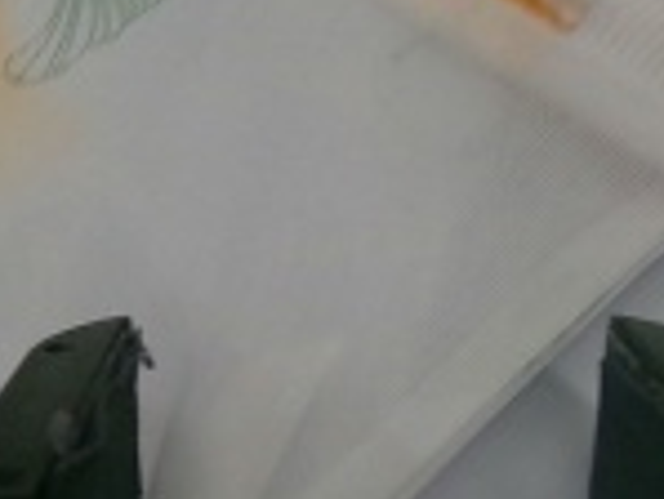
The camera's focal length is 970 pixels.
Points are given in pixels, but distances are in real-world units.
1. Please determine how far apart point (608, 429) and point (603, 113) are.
0.049 m
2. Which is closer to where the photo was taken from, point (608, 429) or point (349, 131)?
Point (608, 429)
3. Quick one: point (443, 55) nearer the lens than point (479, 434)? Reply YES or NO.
NO
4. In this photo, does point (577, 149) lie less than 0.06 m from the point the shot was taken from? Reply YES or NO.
NO
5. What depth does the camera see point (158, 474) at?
0.130 m
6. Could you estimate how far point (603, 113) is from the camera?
0.129 m
